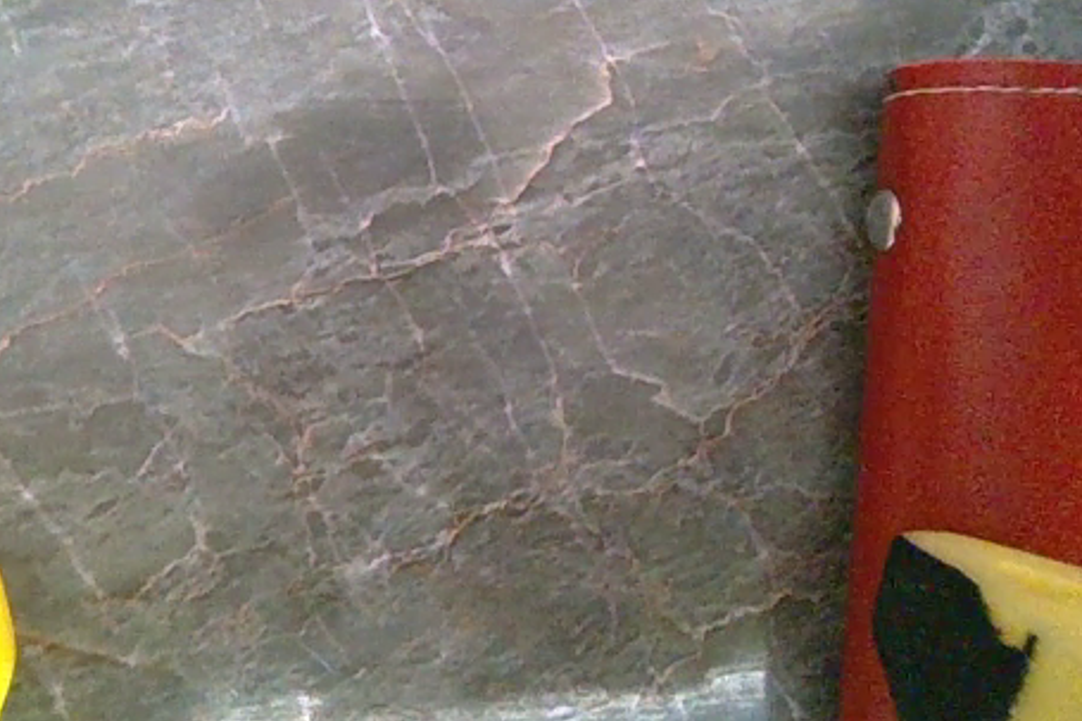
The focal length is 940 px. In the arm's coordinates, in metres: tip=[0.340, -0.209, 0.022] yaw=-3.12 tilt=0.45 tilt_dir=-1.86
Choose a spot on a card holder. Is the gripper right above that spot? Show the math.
Card holder: at (1035, 212)
Where the gripper would land: (428, 548)
Error right in the picture ≈ 0.058 m
Error up in the picture ≈ 0.037 m
Picture right, in the arm's axes = (cos(yaw), sin(yaw)) = (cos(-3.12), sin(-3.12)) = (-1.000, -0.022)
Picture up, in the arm's axes = (-sin(yaw), cos(yaw)) = (0.022, -1.000)
Move = error right · picture right + error up · picture up = 0.058 · (-1.000, -0.022) + 0.037 · (0.022, -1.000) = (-0.057, -0.038) m
Target = tip + move = (0.340, -0.209) + (-0.057, -0.038) = (0.283, -0.247) m
Length of the move = √((-0.057)² + (-0.038)²) = 0.069 m
Lined up (within 0.02 m)? 0.069 ≥ 0.02, so no
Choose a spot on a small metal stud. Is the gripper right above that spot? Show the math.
Small metal stud: at (885, 217)
Where the gripper would land: (428, 548)
Error right in the picture ≈ 0.048 m
Error up in the picture ≈ 0.036 m
Picture right, in the arm's axes = (cos(yaw), sin(yaw)) = (cos(-3.12), sin(-3.12)) = (-1.000, -0.022)
Picture up, in the arm's axes = (-sin(yaw), cos(yaw)) = (0.022, -1.000)
Move = error right · picture right + error up · picture up = 0.048 · (-1.000, -0.022) + 0.036 · (0.022, -1.000) = (-0.047, -0.037) m
Target = tip + move = (0.340, -0.209) + (-0.047, -0.037) = (0.293, -0.246) m
Length of the move = √((-0.047)² + (-0.037)²) = 0.060 m
Lined up (within 0.02 m)? 0.060 ≥ 0.02, so no
